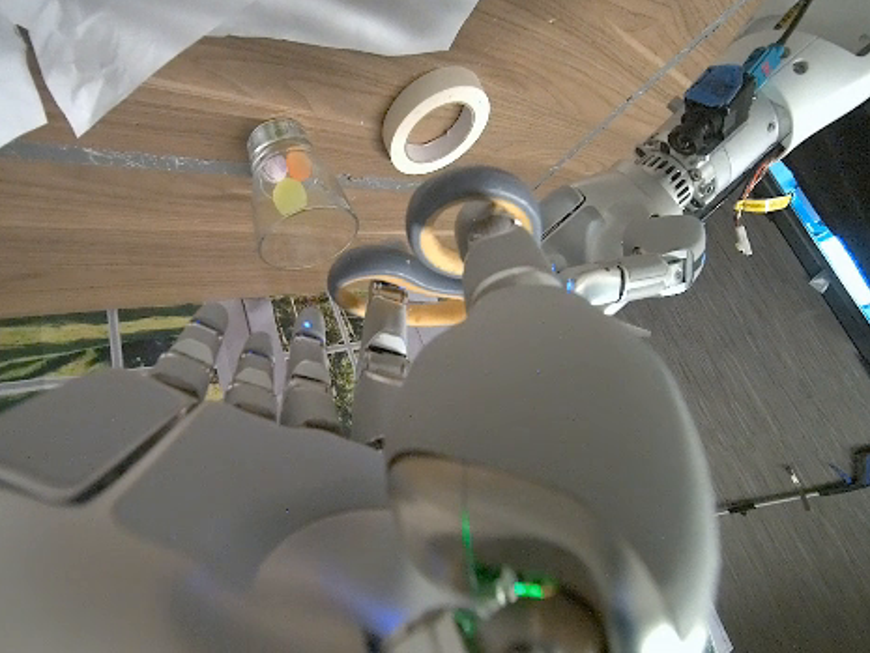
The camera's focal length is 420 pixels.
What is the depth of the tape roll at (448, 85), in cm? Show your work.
Physical size: about 11.0 cm
Edges: (386, 144), (485, 95)
Size in pixels = sqrt((485 - 386)^2 + (144 - 95)^2) = 110 px
Distance from the camera = focal length * physical size / size in pixels = 420 * 11.0 / 110 = 42.0 cm
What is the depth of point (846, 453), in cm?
142.2
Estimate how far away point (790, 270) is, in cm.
151.9
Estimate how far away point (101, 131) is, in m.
0.331
